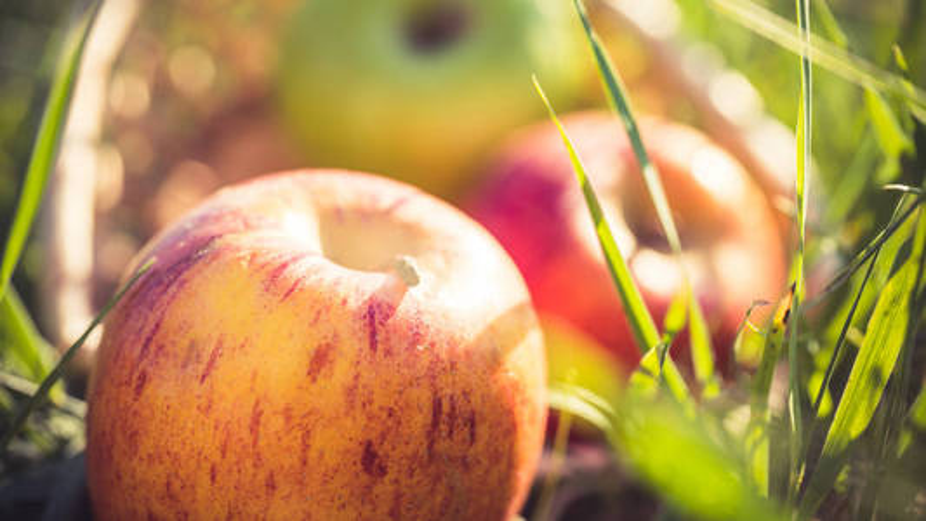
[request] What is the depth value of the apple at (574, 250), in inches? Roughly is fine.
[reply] 11 inches
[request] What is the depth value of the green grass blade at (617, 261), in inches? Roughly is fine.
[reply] 8 inches
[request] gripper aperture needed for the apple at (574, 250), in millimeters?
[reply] 73 millimeters
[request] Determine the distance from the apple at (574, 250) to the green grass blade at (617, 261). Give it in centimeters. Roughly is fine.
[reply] 7 centimeters
